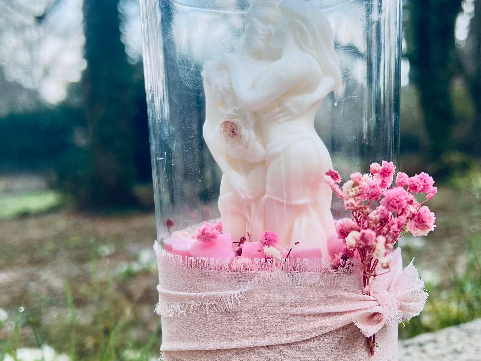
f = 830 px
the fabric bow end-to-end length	0.034m
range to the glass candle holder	0.337m
